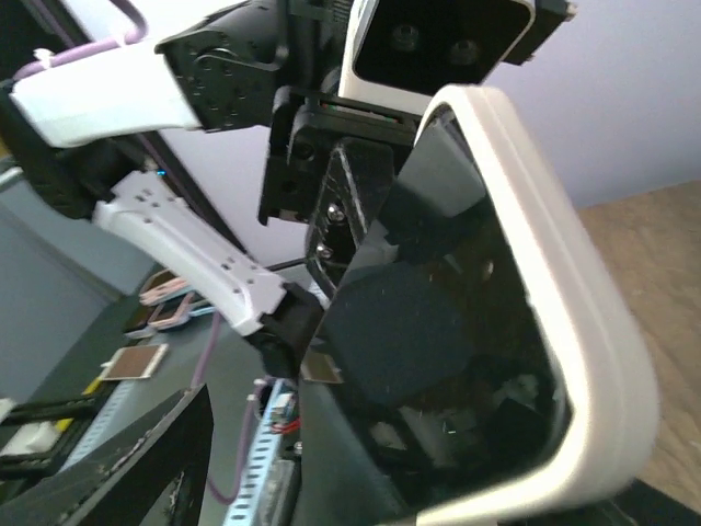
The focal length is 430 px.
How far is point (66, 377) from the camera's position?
2.429 meters

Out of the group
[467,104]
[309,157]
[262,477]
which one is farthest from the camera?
[262,477]

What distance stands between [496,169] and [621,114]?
0.640 meters

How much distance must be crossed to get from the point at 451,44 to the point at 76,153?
1.228ft

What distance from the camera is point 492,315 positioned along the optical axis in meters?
0.060

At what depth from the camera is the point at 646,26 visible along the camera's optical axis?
1.639ft

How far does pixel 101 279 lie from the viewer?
290.6cm

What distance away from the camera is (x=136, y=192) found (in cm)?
41.3

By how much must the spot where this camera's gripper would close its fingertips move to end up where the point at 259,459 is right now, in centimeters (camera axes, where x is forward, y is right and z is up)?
(41.4, -10.9, -20.1)

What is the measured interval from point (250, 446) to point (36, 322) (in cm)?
279.7

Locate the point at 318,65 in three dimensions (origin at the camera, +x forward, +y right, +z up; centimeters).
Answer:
(24.1, -1.7, 11.2)

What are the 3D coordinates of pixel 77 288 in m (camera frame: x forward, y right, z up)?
(2.869, -1.836, -0.175)

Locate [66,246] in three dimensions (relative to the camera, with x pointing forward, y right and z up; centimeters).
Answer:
(277.3, -184.8, 11.1)

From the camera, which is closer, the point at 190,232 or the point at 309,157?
the point at 309,157

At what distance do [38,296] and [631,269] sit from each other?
3.183 metres

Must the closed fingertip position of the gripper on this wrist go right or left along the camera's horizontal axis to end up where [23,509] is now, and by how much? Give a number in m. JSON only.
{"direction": "left", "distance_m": 0.043}

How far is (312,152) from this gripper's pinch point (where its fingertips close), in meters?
0.096

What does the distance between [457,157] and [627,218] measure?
57.5cm

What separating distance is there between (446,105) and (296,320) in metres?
0.405

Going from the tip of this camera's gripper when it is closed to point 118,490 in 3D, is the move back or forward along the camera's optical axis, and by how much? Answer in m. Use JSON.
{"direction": "back", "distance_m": 0.037}

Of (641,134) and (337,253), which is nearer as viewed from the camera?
(337,253)

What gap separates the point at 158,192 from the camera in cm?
42.5

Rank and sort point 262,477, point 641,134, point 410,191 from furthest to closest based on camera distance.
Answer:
point 641,134
point 262,477
point 410,191

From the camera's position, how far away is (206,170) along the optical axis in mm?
744

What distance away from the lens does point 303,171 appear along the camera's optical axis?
0.165m

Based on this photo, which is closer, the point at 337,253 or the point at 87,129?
the point at 337,253

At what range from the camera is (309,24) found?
226 millimetres
